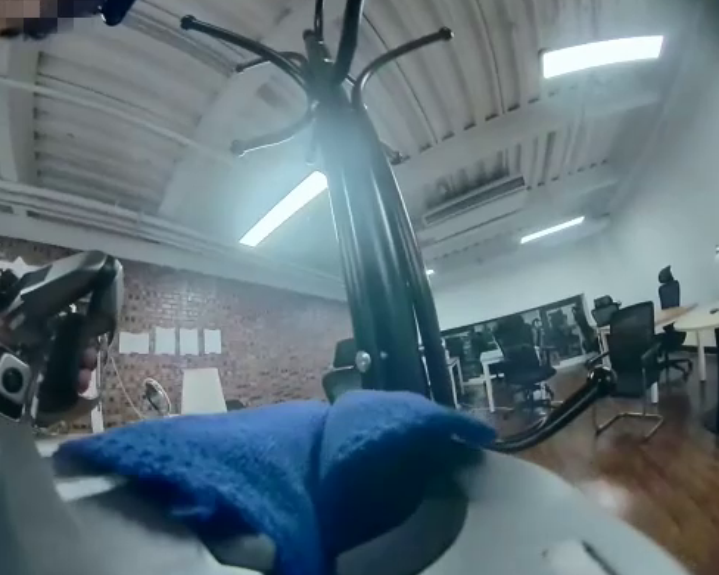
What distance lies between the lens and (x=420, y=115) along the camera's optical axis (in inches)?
69.65

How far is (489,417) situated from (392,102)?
359.1 cm

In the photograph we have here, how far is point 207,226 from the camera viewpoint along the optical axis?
248.4cm

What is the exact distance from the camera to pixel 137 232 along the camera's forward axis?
164.4 centimetres

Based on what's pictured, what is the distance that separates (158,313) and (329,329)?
3002mm

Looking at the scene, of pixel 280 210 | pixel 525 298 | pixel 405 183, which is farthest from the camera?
pixel 525 298

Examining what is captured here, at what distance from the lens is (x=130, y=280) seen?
5.445 feet

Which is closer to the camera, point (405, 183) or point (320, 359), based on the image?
point (405, 183)

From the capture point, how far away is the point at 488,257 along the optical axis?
446.8 cm

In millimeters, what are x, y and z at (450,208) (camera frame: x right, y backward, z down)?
(1210, -2854, -1048)

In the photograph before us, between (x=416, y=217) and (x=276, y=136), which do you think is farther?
(x=416, y=217)

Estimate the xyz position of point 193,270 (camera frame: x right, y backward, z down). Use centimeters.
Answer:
(-203.4, -232.3, -24.2)

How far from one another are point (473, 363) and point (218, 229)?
5364 mm

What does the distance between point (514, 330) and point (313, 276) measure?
10.235 ft

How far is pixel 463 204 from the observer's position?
2762 mm

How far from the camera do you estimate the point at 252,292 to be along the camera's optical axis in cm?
304.2

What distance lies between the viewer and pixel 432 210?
115.86 inches
